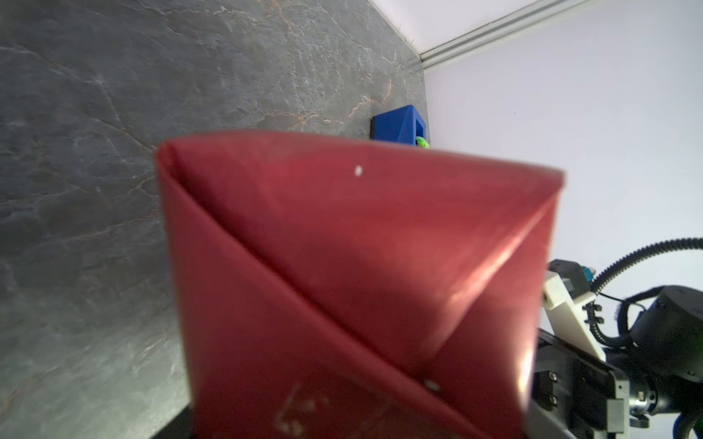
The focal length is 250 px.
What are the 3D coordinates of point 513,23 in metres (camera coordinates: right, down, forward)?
(0.353, -0.405, 0.555)

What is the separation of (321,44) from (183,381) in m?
0.325

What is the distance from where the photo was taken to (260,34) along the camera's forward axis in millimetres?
221

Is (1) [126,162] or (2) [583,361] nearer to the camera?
(1) [126,162]

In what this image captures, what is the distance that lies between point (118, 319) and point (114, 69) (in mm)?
129

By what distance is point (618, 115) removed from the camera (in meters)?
0.500

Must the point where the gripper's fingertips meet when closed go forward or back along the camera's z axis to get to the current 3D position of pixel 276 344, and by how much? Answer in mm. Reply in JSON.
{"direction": "back", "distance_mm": 43}

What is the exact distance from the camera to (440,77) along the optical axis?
2.151ft

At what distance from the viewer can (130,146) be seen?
0.142 metres

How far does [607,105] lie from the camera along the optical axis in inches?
19.98

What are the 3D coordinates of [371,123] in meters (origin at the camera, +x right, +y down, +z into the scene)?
(0.023, -0.133, 0.378)

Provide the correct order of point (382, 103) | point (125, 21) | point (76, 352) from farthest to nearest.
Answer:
point (382, 103) → point (125, 21) → point (76, 352)

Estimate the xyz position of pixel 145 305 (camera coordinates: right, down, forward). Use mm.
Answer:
(-122, 48, 143)

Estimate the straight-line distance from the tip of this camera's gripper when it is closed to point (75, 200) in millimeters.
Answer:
154

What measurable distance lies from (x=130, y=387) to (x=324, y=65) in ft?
1.022

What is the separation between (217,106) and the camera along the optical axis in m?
0.185

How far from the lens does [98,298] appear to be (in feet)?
0.418

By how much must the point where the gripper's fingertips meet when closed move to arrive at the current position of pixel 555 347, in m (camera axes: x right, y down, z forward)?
(0.205, 0.075, 0.159)

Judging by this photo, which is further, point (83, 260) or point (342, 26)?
point (342, 26)

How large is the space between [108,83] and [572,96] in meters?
0.743

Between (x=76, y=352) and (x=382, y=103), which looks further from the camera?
(x=382, y=103)

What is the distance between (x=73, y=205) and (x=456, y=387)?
0.181 metres

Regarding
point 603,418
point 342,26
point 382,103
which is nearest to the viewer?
point 603,418

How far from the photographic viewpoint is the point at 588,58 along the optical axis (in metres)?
0.514

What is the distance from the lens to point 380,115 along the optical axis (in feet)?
1.210

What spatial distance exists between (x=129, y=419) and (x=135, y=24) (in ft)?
0.690

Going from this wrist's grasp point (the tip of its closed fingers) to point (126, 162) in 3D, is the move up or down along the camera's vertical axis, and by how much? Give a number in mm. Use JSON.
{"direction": "up", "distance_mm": 79}
